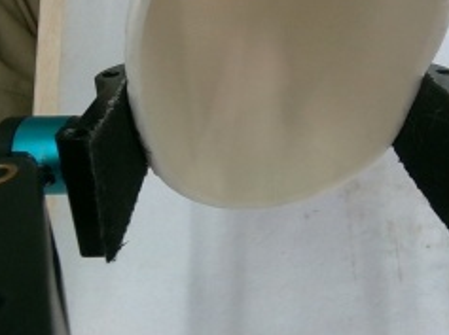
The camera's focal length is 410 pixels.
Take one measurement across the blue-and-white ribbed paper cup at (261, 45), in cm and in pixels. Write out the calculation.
Actual size ≈ 6.6 cm
Endpoints: (127, 45), (438, 45)
Size in the image = 438 − 127 = 311 px
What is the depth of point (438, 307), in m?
0.199
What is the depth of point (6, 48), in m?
0.278
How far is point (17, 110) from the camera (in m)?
0.270
